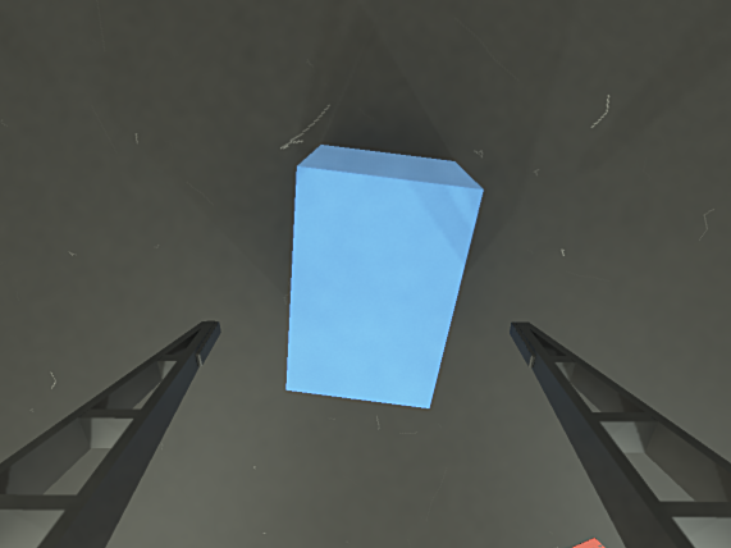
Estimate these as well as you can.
closer: the surface at (615, 355) or the block @ (375, 272) ... the block @ (375, 272)
distance from camera to the surface at (415, 410) ... 21.8cm
closer: the surface at (281, 347) or the surface at (281, 5) ... the surface at (281, 5)
